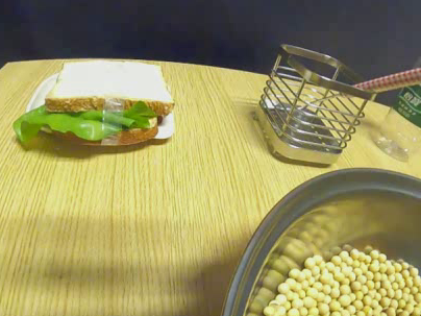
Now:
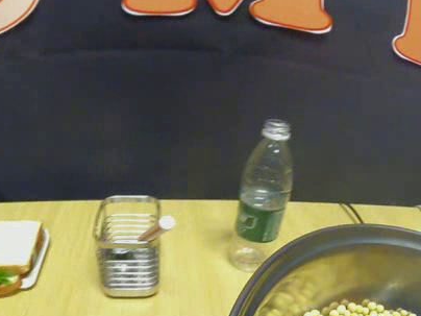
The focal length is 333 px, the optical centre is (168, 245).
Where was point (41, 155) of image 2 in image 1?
[127, 15]
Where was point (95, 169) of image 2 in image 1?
[192, 39]
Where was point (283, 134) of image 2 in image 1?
out of view
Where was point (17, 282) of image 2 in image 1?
[153, 127]
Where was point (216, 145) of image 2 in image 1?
[329, 41]
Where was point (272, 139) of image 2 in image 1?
out of view
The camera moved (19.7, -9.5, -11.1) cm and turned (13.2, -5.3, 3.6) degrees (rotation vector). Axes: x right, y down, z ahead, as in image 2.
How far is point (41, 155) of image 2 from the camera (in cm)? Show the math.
Same point in image 1: (127, 15)
Lens distortion: too large to triangulate
Estimated depth ≈ 57.5 cm
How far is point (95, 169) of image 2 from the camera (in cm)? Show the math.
Same point in image 1: (192, 39)
Lens distortion: too large to triangulate
Estimated depth ≈ 60.2 cm
